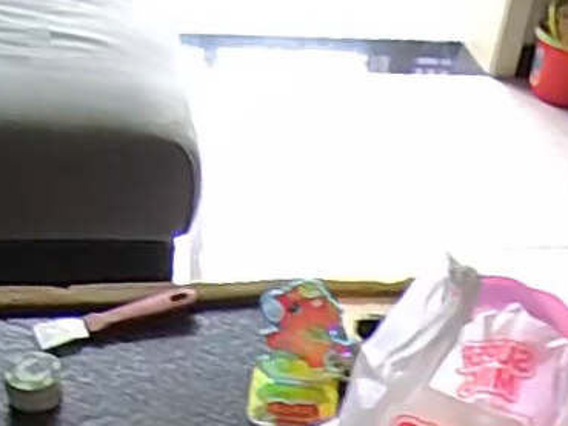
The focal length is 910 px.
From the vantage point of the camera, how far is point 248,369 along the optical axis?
0.871 metres

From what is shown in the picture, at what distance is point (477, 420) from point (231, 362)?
29.2cm

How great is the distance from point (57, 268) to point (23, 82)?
276 mm

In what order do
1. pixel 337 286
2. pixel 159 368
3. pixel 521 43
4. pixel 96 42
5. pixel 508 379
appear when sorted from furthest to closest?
pixel 521 43 → pixel 96 42 → pixel 337 286 → pixel 159 368 → pixel 508 379

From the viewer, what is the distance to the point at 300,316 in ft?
2.645

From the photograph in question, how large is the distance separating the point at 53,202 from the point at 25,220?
5.0 cm

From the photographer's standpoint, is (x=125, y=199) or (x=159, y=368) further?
(x=125, y=199)

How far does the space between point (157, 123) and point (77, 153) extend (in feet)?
0.383

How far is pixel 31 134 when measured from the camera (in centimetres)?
122.4

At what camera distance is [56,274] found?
1376mm

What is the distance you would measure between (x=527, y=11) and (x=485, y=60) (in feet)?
1.301

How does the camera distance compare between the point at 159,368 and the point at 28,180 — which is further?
the point at 28,180

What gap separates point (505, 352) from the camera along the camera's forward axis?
0.772 meters

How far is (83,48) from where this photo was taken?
4.539 feet

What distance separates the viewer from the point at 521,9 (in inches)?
97.44

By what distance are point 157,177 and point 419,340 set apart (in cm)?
74.3

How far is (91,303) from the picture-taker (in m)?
0.929

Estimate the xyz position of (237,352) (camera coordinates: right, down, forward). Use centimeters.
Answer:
(-4.5, 13.7, 88.8)

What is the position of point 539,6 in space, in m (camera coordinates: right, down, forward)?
(0.693, -0.560, 2.434)

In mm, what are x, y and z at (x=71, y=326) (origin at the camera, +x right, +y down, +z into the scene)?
(-206, 111, 890)

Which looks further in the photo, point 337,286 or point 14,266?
point 14,266

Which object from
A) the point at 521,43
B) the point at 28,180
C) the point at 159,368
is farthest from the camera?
the point at 521,43

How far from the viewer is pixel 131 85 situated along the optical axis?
133.2cm
